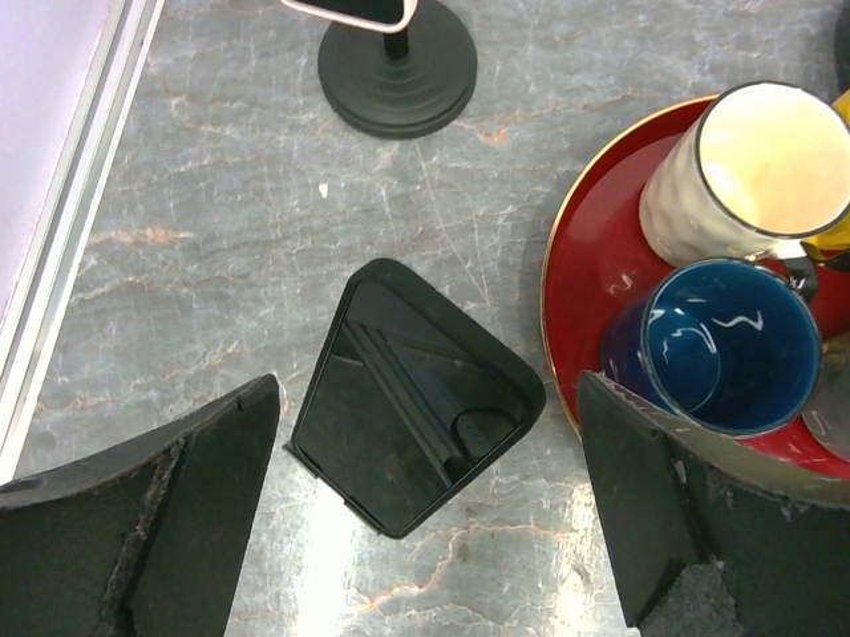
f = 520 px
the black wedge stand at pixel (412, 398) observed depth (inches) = 7
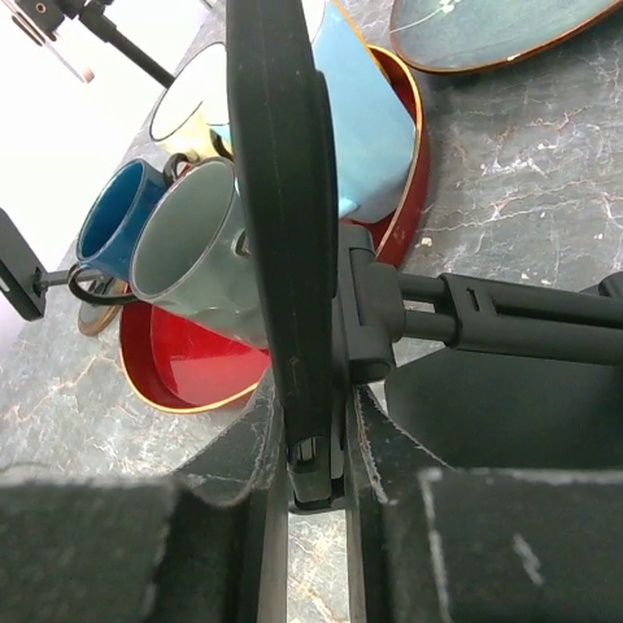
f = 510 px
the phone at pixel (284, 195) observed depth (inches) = 3
